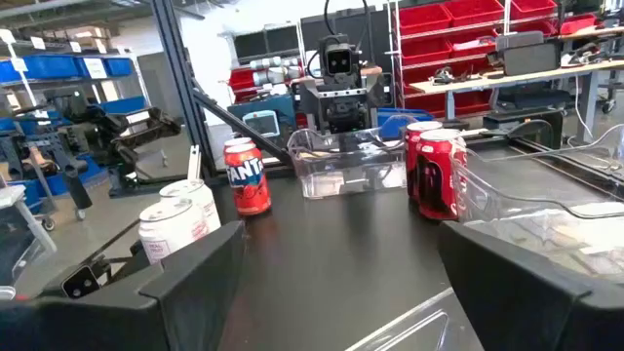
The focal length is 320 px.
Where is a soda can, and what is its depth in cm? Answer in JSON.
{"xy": [191, 189], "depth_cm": 38.9}
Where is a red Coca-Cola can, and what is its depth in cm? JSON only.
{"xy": [416, 128], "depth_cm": 50.3}
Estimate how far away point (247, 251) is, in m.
0.462
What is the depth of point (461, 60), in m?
3.156
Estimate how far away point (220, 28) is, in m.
3.481
